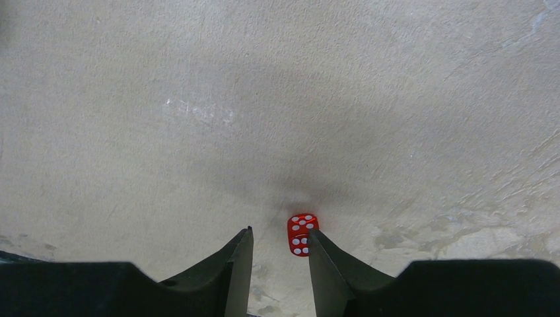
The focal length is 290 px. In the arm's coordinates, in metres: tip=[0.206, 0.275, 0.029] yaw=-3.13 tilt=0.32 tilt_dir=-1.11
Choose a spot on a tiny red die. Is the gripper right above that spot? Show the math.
Tiny red die: at (302, 221)
Going straight down, the gripper lands at: (286, 206)
Error right in the image ≈ 0.010 m
Error up in the image ≈ -0.007 m
Image right, in the arm's axes = (cos(yaw), sin(yaw)) = (cos(-3.13), sin(-3.13)) = (-1.000, -0.012)
Image up, in the arm's axes = (-sin(yaw), cos(yaw)) = (0.012, -1.000)
Move = error right × image right + error up × image up = 0.010 × (-1.000, -0.012) + (-0.007) × (0.012, -1.000) = (-0.010, 0.007) m
New position = tip + move = (0.206, 0.275) + (-0.010, 0.007) = (0.196, 0.282) m
Length of the move = √((-0.010)² + 0.007²) = 0.012 m
Lined up (within 0.02 m)? 0.012 < 0.02, so yes
